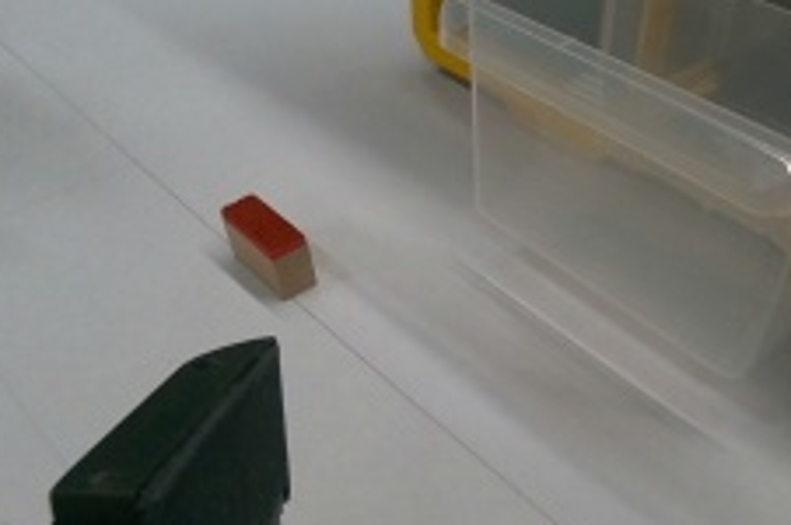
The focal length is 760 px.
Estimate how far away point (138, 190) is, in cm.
32.4
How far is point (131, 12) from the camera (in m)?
0.442
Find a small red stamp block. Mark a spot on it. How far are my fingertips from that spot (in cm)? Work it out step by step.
Where the fingertips would meet: pixel (552, 393), depth ≈ 11.2 cm
Small red stamp block: pixel (267, 243), depth ≈ 26.6 cm
Forward = object depth - fingertip depth = 26.6 - 11.2 = 15.4 cm
Right of the fingertips ≈ -8.7 cm
Down from the fingertips ≈ -4.4 cm
Total distance = sqrt(forward^2 + right^2 + down^2) = sqrt(15.4^2 + (-8.7)^2 + (-4.4)^2) = 18.2 cm
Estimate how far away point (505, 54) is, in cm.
20.7
